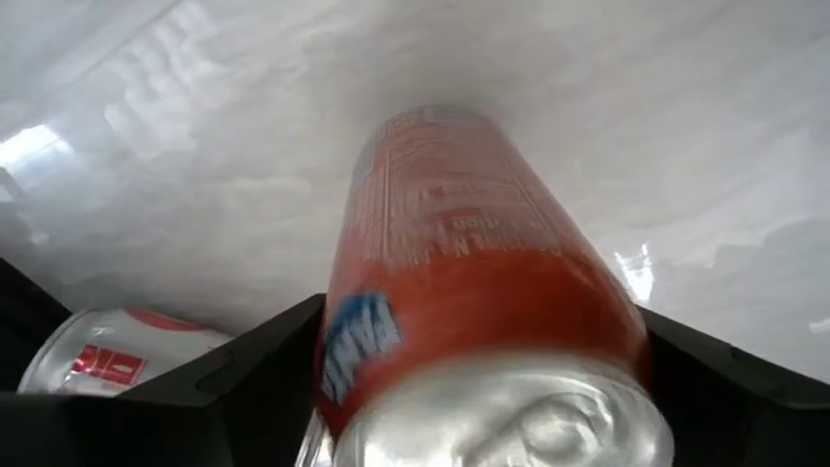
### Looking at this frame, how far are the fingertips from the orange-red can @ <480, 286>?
The gap from the gripper tips to the orange-red can @ <480, 286> is around 0.047 meters.

